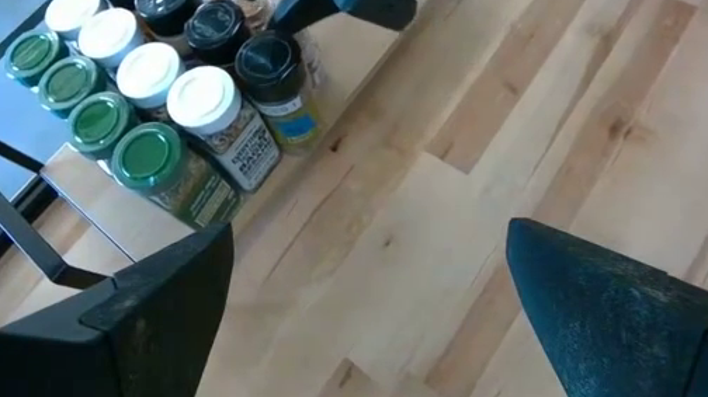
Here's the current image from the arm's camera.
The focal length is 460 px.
1. Is the jar near [210, 110]'s width under 0.08 metres? Answer yes or no.
yes
